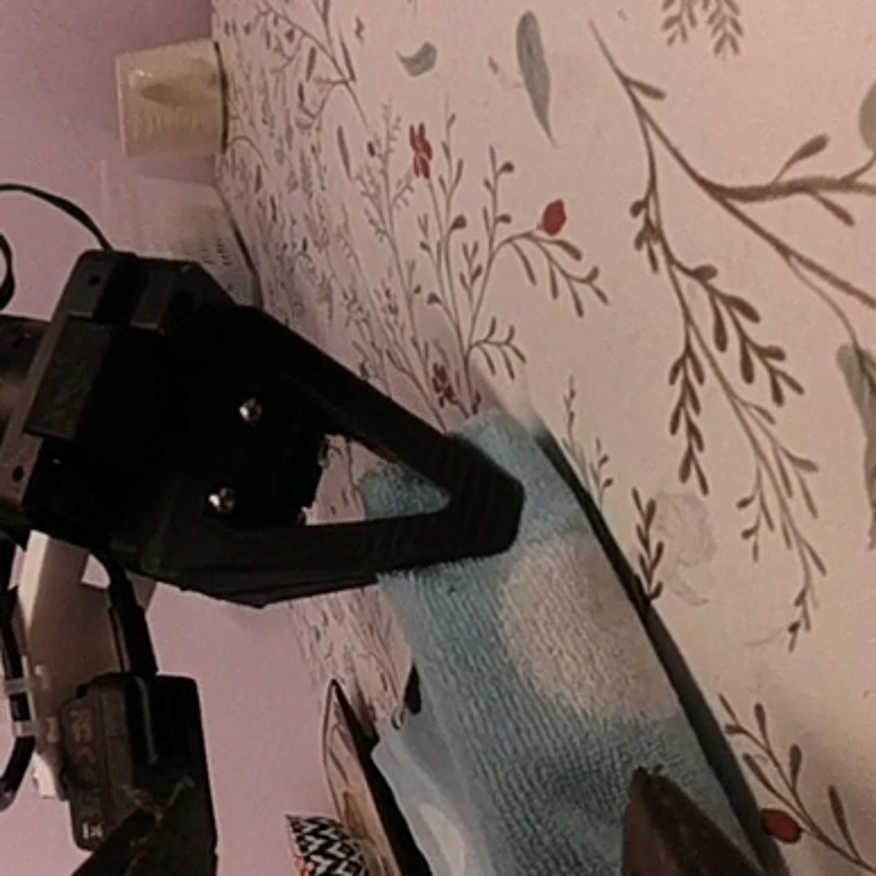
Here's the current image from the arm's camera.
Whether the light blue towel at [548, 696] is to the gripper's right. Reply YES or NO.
YES

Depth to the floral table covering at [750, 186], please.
106 mm

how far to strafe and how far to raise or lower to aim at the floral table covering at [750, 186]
right: 51 mm, up: 74 mm

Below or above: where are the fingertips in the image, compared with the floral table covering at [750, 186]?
below

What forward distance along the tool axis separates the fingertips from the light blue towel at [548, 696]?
36 mm

